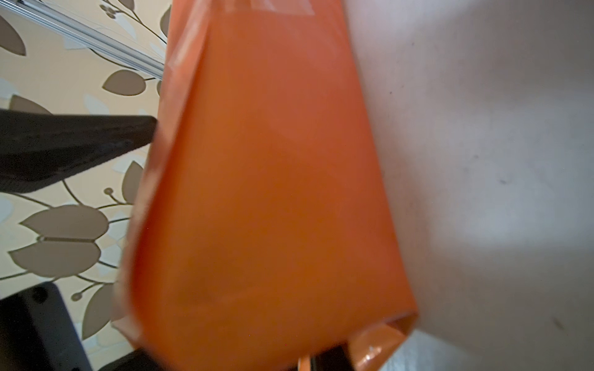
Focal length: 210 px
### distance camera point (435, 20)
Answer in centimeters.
8.1 cm

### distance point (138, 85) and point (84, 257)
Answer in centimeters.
45.1 cm

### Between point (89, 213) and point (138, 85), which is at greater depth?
Point (138, 85)

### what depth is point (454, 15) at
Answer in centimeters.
7.6 cm

